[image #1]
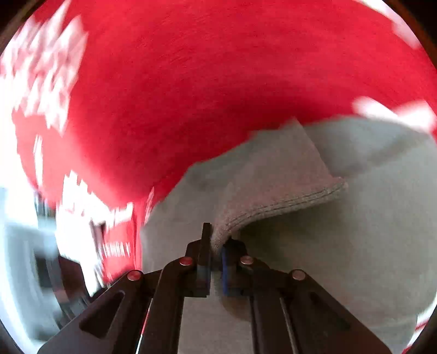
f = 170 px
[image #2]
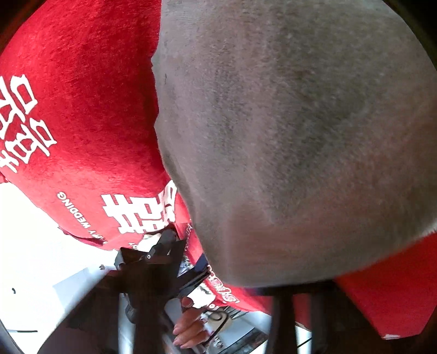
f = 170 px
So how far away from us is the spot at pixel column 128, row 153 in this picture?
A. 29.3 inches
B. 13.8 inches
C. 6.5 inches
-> B.
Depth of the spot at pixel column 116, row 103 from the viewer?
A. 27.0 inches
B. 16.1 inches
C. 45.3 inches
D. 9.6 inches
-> D.
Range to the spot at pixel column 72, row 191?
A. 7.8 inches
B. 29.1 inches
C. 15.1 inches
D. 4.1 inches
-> C.
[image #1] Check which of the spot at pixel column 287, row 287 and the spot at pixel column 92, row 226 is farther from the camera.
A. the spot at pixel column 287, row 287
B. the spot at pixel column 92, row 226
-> B.
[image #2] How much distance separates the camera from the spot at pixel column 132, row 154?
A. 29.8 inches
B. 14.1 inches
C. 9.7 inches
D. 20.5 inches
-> B.
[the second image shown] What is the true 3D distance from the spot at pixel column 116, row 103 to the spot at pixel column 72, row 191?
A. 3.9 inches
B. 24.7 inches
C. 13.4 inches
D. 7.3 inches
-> C.
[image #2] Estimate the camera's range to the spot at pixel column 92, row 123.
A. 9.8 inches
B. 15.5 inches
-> A.
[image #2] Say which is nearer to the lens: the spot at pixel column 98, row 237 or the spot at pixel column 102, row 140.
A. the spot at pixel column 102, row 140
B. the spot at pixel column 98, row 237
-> A.
